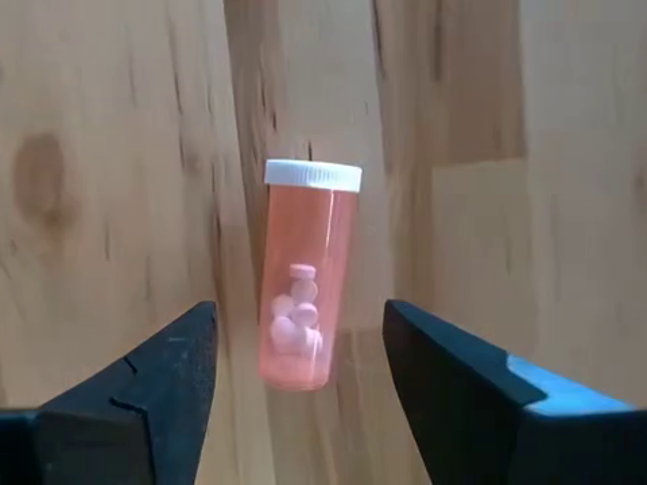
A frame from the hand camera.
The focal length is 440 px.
Prompt: What is the Euclidean distance from the gripper fingertips to the red medicine bottle at x=301, y=274? [m] Round it.
Response: 0.02m away.

